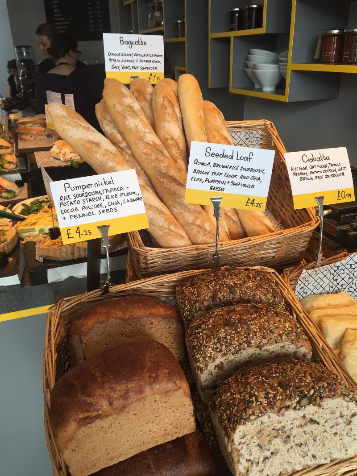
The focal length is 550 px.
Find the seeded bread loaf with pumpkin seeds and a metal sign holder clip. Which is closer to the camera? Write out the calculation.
Seeded bread loaf with pumpkin seeds: pixel (242, 341), depth ≈ 83.6 cm
Metal sign holder clip: pixel (216, 217), depth ≈ 97.9 cm
Compare the depths: 83.6 < 97.9
Closer: seeded bread loaf with pumpkin seeds
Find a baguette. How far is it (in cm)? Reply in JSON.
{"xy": [155, 162], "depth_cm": 108.8}
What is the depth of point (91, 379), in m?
0.787
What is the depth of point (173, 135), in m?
1.149
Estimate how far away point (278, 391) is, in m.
0.765
